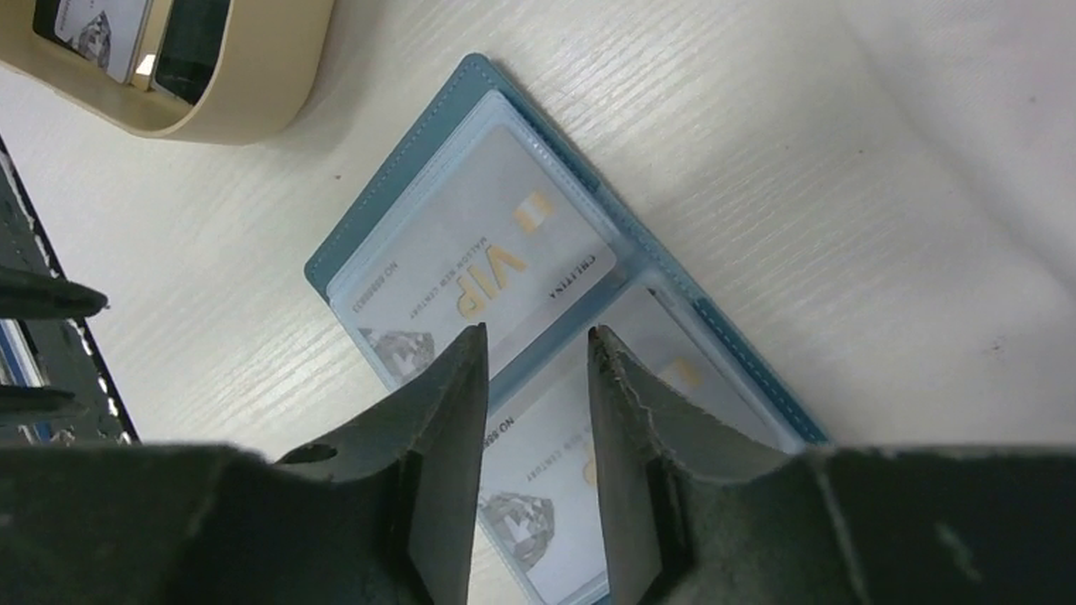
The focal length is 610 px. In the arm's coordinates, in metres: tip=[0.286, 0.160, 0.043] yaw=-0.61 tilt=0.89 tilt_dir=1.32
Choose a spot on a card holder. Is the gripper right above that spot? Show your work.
Card holder: at (489, 236)
Where the gripper would land: (572, 321)
Gap right in the image ≈ -0.027 m
Gap up in the image ≈ 0.024 m
Image right, in the arm's axes = (cos(yaw), sin(yaw)) = (cos(-0.61), sin(-0.61)) = (0.820, -0.573)
Image up, in the arm's axes = (-sin(yaw), cos(yaw)) = (0.573, 0.820)
Move = gap right × image right + gap up × image up = -0.027 × (0.820, -0.573) + 0.024 × (0.573, 0.820) = (-0.008, 0.035) m
Goal = tip + move = (0.286, 0.160) + (-0.008, 0.035) = (0.278, 0.195) m
Distance to move = √((-0.008)² + 0.035²) = 0.036 m
Lined up (within 0.02 m)? 0.036 ≥ 0.02, so no
